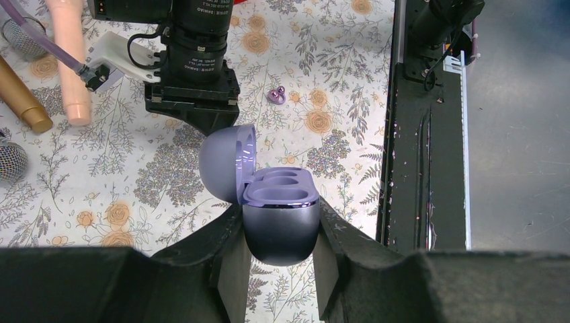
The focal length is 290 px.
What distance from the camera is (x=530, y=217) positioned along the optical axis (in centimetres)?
44.9

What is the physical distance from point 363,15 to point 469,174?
335 millimetres

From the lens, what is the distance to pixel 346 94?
0.475 m

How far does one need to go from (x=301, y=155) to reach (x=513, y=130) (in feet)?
1.240

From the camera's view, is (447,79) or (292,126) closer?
(292,126)

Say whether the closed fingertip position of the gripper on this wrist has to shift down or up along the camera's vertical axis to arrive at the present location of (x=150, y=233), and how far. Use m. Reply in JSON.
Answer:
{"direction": "down", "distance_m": 0.071}

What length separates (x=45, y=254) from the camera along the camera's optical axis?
0.111 ft

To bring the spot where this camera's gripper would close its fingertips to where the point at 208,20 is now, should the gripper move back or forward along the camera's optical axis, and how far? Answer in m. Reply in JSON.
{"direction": "forward", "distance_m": 0.113}

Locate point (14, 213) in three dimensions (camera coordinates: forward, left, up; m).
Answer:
(0.357, 0.340, -0.061)

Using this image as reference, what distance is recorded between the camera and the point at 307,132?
444 mm

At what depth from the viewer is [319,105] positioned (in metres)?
0.462

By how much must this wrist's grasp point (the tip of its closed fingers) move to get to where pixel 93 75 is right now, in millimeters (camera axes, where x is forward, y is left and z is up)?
(128, 185, 105)

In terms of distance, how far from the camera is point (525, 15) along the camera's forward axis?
23.14 inches

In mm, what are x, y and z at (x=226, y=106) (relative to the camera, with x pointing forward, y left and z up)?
(334, 70, 67)

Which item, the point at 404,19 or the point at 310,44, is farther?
the point at 404,19

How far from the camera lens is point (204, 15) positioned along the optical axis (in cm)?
25.8

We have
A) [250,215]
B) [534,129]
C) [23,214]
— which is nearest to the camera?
[250,215]

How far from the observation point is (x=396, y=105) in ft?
1.571

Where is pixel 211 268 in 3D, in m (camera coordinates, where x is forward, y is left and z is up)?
(0.065, 0.017, -0.023)

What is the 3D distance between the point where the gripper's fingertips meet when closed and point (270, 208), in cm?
5.8

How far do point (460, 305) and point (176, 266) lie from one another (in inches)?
1.46

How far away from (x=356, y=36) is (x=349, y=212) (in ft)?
1.033

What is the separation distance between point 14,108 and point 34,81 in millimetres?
64

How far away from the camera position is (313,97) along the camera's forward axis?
46.5 centimetres

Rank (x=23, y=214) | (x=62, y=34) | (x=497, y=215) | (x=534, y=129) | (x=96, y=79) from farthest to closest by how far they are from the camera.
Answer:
(x=534, y=129), (x=497, y=215), (x=62, y=34), (x=23, y=214), (x=96, y=79)

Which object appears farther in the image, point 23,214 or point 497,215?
point 497,215

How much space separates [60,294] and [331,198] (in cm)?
39.9
